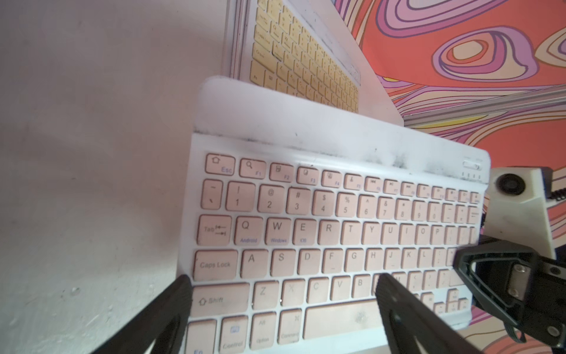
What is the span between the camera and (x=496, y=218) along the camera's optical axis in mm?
211

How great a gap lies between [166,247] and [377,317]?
0.513 feet

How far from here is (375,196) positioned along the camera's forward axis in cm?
13.2

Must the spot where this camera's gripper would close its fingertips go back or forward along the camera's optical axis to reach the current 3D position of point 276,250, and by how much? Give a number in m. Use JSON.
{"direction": "forward", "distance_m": 0.018}

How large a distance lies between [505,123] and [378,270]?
2.576 feet

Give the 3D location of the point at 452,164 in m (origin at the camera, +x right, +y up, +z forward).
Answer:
(0.134, 0.007, 0.157)

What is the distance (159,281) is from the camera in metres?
0.144

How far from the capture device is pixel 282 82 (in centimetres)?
20.6

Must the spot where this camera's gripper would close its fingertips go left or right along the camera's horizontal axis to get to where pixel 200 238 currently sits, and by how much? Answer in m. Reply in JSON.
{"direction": "left", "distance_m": 0.042}

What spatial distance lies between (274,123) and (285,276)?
0.083 m

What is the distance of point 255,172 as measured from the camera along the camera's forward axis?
0.109 metres

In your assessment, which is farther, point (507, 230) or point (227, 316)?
point (507, 230)

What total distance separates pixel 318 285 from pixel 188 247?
7.9cm

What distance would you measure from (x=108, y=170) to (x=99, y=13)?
9.2 centimetres

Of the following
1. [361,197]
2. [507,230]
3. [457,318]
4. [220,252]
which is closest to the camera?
[220,252]

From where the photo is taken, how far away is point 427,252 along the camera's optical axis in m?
0.153

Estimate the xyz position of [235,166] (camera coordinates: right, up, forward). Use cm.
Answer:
(-2.6, 0.4, 10.5)

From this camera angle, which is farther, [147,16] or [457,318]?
[457,318]

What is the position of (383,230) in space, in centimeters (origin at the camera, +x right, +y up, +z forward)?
(6.8, -3.6, 13.4)

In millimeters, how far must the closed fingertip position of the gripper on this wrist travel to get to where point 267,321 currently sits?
33

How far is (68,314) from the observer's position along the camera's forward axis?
0.362ft

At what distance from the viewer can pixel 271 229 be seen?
0.113 m

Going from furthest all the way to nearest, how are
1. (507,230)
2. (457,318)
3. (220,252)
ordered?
(507,230) → (457,318) → (220,252)

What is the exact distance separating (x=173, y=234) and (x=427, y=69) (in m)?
0.668

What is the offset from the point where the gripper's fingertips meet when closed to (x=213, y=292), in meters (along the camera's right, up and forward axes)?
(-0.036, -0.006, 0.005)

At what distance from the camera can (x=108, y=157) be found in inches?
4.92
